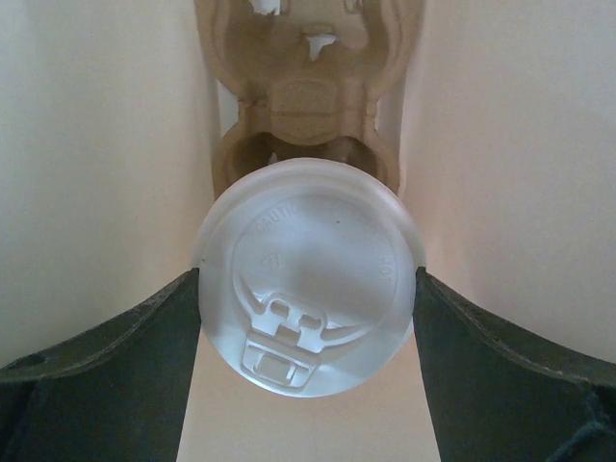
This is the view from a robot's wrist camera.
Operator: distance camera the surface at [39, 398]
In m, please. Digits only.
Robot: 0.056
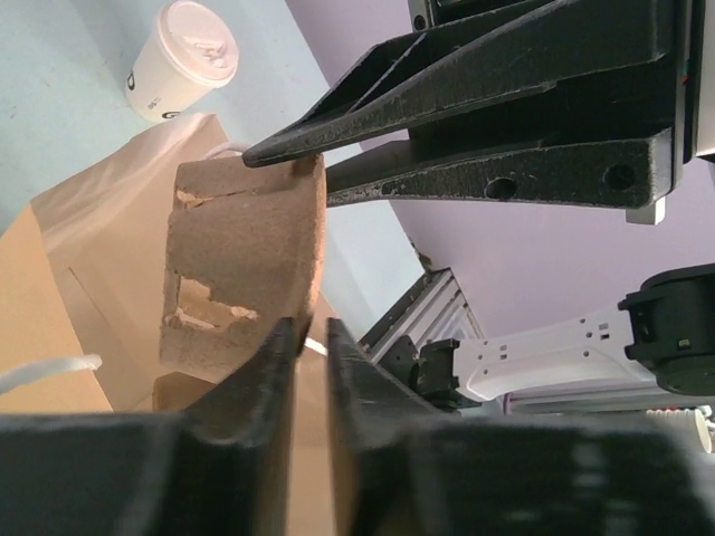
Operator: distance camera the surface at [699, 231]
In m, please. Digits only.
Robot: 0.689
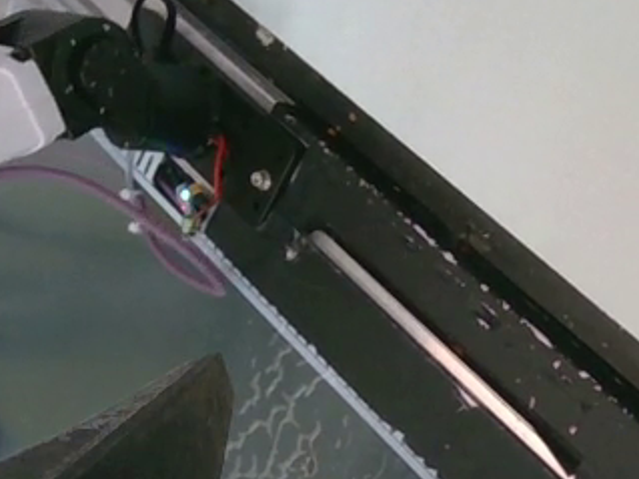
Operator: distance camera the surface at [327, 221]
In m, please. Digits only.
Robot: 0.592
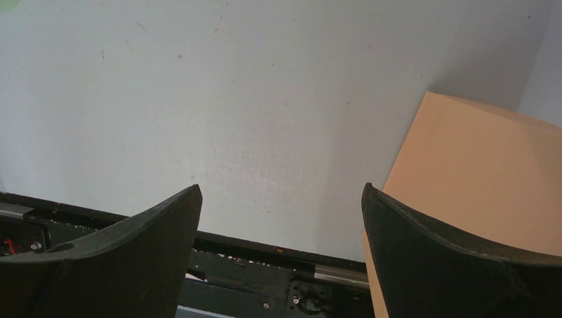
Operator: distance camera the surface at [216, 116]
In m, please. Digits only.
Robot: 0.374
